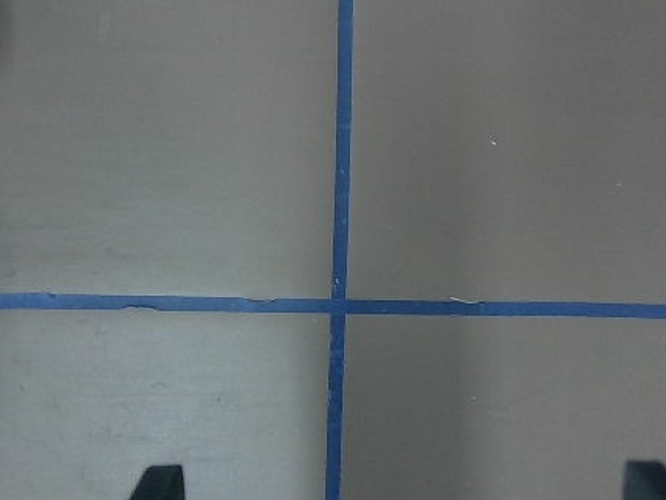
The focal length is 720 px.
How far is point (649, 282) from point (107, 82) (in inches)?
15.48

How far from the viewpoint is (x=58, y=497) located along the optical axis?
492 mm

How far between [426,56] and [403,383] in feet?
0.732

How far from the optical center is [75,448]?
1.607 ft

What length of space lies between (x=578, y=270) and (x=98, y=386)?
0.336 m

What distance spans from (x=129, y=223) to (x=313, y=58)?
16.6 cm

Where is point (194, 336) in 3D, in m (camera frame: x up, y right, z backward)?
(-0.058, -0.093, -0.487)

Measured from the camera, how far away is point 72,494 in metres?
0.492

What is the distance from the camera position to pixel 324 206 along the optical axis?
0.484 metres

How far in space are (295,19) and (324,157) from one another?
9.4 cm

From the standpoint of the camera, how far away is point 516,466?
502 millimetres

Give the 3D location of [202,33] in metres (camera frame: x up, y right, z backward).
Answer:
(0.144, -0.087, -0.472)

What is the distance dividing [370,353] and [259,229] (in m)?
0.114

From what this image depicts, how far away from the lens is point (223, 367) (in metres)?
0.489

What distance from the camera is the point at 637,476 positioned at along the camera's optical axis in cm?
14.1

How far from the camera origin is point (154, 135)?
0.476m

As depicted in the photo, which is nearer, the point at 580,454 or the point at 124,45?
the point at 124,45

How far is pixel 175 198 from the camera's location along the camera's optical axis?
480mm

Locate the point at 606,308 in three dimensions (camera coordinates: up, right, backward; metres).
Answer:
(-0.041, 0.190, -0.496)
